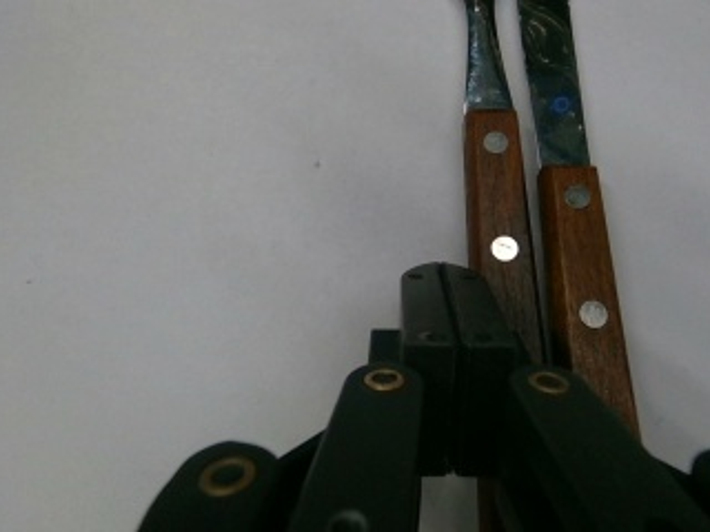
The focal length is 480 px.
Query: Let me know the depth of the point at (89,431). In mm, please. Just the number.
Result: 111
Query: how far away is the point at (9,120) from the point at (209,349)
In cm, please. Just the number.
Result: 9.0
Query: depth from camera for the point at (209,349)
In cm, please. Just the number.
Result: 11.4
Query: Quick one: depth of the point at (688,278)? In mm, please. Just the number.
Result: 105
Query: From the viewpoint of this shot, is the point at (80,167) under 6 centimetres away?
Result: No
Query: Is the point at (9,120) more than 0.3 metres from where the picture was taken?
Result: No
